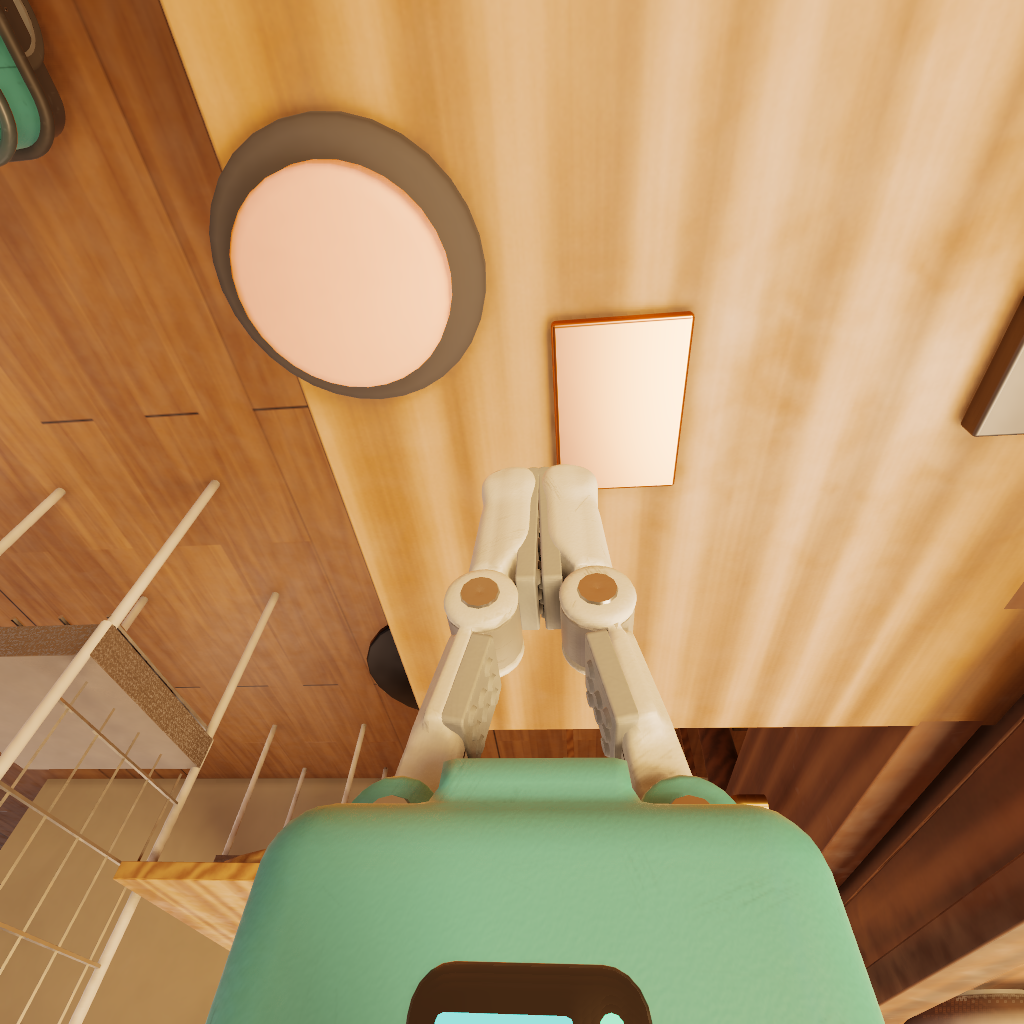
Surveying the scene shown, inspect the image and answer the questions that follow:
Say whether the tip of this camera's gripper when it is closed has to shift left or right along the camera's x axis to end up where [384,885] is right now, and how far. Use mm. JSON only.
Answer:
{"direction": "left", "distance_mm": 18}

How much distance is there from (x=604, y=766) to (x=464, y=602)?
3.8cm

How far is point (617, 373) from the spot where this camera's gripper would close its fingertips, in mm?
148

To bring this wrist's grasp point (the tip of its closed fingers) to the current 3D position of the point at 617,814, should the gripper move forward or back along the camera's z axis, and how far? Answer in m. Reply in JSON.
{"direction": "back", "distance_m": 0.064}

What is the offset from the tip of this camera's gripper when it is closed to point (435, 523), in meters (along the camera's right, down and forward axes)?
(-0.050, 0.004, 0.197)

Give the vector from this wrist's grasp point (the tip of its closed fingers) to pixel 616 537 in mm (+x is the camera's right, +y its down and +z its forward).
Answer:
(54, 12, 199)

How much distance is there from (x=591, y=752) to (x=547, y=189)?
2308 millimetres

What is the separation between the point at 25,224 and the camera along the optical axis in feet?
3.351

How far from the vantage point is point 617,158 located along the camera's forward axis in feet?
0.656

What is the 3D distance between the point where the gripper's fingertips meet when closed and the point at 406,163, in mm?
152

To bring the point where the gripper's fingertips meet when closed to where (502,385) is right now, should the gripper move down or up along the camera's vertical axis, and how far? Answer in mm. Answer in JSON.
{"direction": "up", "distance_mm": 61}

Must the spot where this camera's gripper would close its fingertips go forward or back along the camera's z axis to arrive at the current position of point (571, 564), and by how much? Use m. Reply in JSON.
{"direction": "back", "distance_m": 0.020}

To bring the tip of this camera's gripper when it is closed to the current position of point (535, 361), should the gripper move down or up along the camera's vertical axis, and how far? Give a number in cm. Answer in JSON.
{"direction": "up", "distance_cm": 7.0}

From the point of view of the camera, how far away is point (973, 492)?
0.289 meters

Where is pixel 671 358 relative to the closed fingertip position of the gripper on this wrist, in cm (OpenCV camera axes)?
(6.3, -6.9, 12.2)

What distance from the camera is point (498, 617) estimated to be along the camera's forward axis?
0.091 m

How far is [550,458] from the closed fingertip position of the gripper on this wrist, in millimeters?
168

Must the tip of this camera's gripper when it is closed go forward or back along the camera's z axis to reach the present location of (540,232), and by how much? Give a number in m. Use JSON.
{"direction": "forward", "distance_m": 0.097}

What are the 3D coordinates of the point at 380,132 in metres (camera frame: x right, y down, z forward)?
(-0.045, -0.131, 0.192)

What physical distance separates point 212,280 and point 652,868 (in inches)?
50.23
